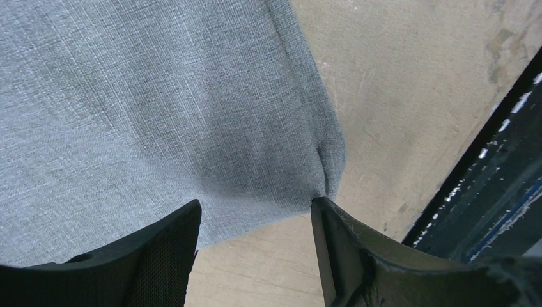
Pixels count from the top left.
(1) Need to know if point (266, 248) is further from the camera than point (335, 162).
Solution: Yes
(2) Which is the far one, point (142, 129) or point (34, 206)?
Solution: Point (34, 206)
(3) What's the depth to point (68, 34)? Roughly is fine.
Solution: 11 cm
